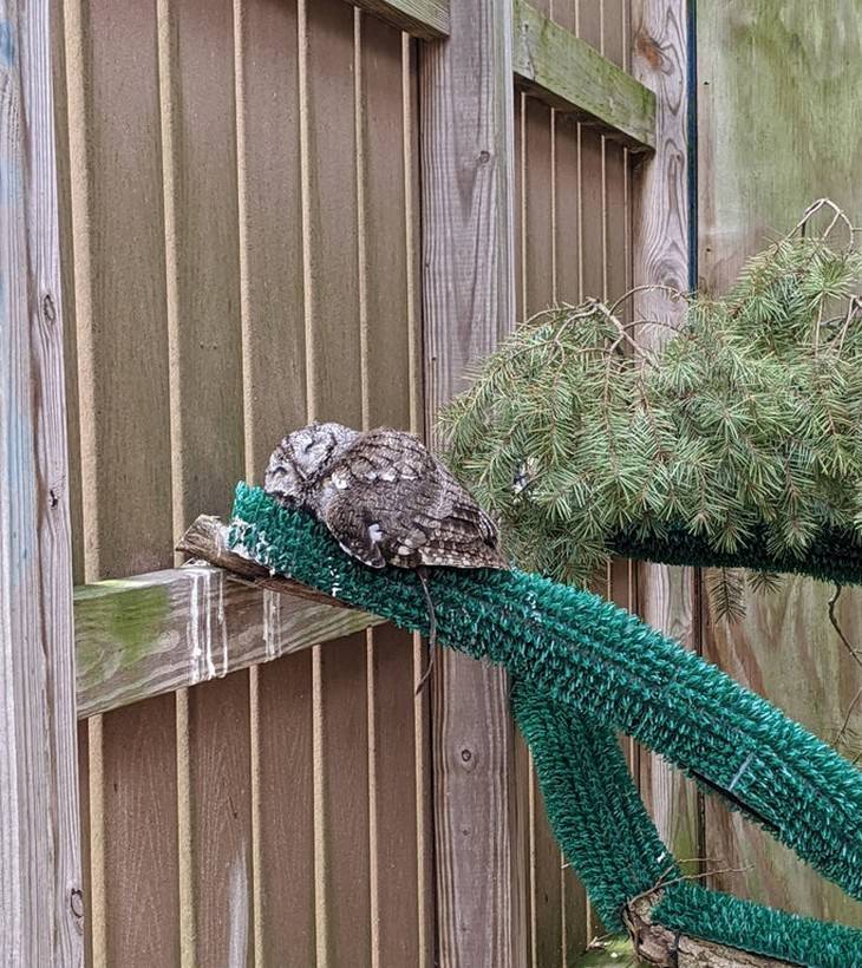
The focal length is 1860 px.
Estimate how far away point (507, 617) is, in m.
1.538
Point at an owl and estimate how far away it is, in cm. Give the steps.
Pixel: (384, 502)
Endpoints: (282, 440), (507, 566)
Size in the image = √((507 - 282)² + (566 - 440)²) = 258 px
Actual size ≈ 20.9 cm
Distance from the camera = focal length × actual size / size in the image = 1860 × 20.9 / 258 = 150.7 cm
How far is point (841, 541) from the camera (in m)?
1.805
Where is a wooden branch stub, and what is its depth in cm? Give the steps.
Pixel: (241, 566)
Endpoints: (185, 531), (352, 607)
Size in the image = √((352 - 185)² + (607 - 531)²) = 183 px
Actual size ≈ 15.6 cm
Distance from the camera = focal length × actual size / size in the image = 1860 × 15.6 / 183 = 158.6 cm
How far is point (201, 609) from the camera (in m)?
1.638
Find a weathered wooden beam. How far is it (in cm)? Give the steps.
Pixel: (195, 623)
Endpoints: (77, 649), (379, 619)
Size in the image = √((379 - 77)² + (649 - 619)²) = 303 px
Actual size ≈ 26.2 cm
Distance from the camera = focal length × actual size / size in the image = 1860 × 26.2 / 303 = 160.8 cm
